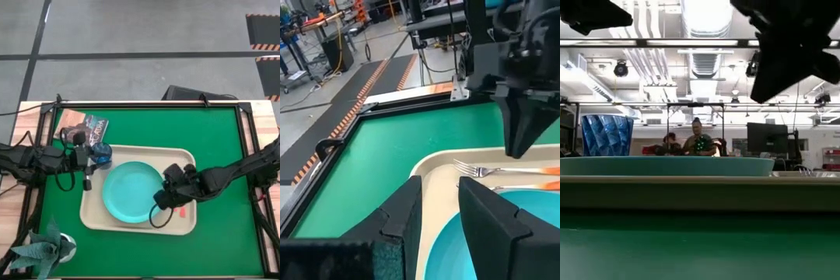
What's the distance from my viewpoint to the spot at pixel <289, 111>, in cm?
Answer:
411 cm
Camera-wise, the spot at pixel <545, 165> or the spot at pixel <308, 134>, which is closer?
Answer:
the spot at pixel <545, 165>
ok so the fork @ <508, 169> and the spot at pixel <306, 119>, which one is further away from the camera in this shot
Answer:
the spot at pixel <306, 119>
Which is farther out, the spot at pixel <377, 75> or the spot at pixel <469, 139>?
Answer:
the spot at pixel <377, 75>
How much distance lies between the fork @ <508, 169> and the spot at pixel <306, 119>, point to point, in cm?
Answer:
369 cm
the spot at pixel <390, 228> further than 3 cm from cam
Answer:
yes
For the log: distance between the spot at pixel <308, 134> and the spot at pixel <390, 228>, in cm?
Answer:
350 cm
